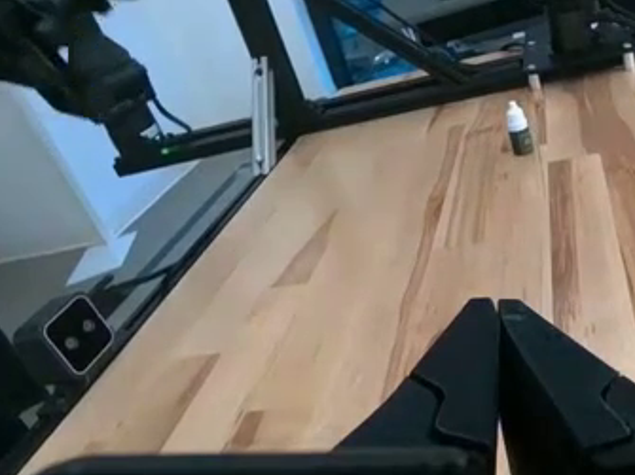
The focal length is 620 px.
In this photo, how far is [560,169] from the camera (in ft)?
1.49

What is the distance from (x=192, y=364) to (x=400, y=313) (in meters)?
0.14

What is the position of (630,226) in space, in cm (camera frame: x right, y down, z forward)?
(19.6, -0.7, 35.7)

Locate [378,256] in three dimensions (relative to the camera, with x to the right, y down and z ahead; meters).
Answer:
(0.045, 0.013, 0.441)

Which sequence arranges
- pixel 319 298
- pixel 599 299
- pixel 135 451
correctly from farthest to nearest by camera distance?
1. pixel 319 298
2. pixel 135 451
3. pixel 599 299

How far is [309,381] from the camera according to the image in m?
0.35

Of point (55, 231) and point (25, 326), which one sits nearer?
point (25, 326)

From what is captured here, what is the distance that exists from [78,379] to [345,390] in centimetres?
22.3

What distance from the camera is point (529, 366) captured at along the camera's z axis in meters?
0.07

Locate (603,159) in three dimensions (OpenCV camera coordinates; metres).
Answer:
(0.221, -0.060, 0.442)

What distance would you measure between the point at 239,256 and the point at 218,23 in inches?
95.34

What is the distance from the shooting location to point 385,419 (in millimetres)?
64

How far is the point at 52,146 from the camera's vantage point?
2653 millimetres

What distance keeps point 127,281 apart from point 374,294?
0.27 m

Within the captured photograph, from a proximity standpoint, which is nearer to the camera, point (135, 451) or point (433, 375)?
point (433, 375)

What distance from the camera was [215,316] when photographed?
1.501ft

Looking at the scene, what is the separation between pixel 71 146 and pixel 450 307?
8.475ft

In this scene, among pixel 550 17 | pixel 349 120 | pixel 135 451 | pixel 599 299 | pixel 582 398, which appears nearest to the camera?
pixel 582 398

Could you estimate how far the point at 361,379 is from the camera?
0.34 meters

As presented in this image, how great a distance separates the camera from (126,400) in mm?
407

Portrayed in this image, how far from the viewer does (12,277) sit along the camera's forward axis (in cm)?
287.5

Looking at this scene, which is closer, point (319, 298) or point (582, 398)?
point (582, 398)

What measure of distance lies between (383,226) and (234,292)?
12.3cm
